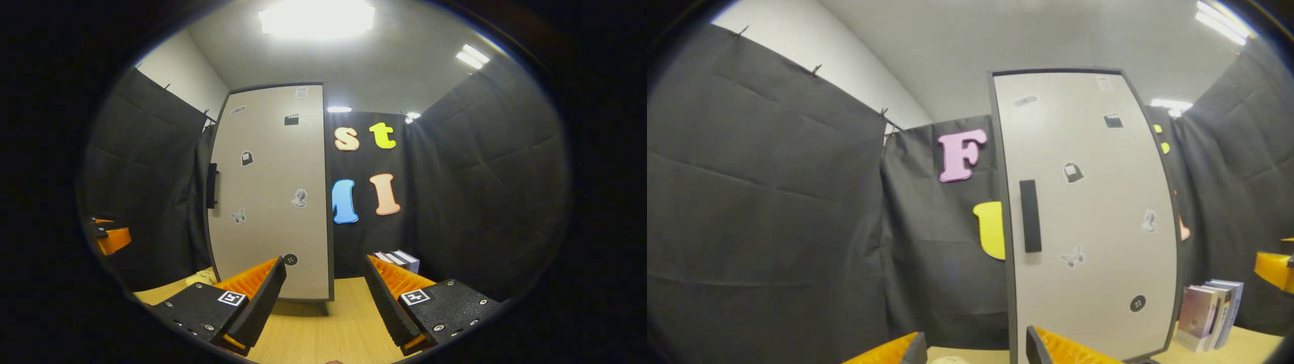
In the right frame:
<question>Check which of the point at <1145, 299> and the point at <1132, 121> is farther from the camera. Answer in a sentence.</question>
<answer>The point at <1132, 121> sits farther back.</answer>
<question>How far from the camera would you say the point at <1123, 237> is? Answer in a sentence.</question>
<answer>Its depth is about 15.7 inches.</answer>
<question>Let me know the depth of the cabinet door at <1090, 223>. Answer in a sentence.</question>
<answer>It's about 16.6 inches away.</answer>
